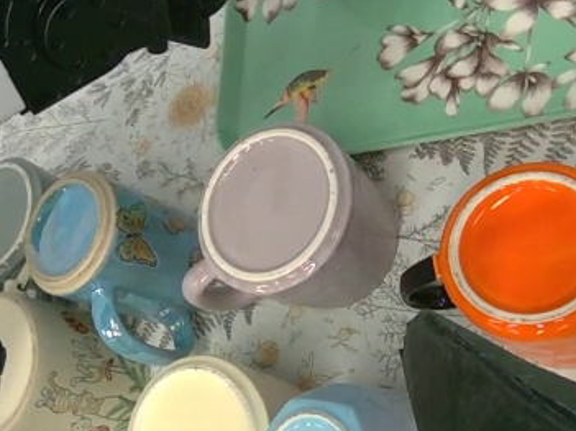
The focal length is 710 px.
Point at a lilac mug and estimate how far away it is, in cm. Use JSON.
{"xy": [301, 222], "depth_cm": 38.9}
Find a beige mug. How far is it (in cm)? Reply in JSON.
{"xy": [209, 402], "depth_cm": 39.2}
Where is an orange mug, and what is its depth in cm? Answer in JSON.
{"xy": [542, 264], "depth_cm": 30.9}
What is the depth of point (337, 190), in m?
0.38
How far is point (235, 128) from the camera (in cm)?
53.9
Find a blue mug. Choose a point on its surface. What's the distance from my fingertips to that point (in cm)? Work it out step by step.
Where the fingertips would meet: at (199, 326), depth ≈ 14.9 cm
Blue mug: at (112, 243), depth ≈ 44.0 cm
Forward = object depth - fingertip depth = 44.0 - 14.9 = 29.1 cm
Right of the fingertips ≈ -5.6 cm
Down from the fingertips ≈ -1.6 cm
Distance = √(forward² + right² + down²) = √(29.1² + (-5.6)² + (-1.6)²) = 29.7 cm
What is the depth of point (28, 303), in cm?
47.6
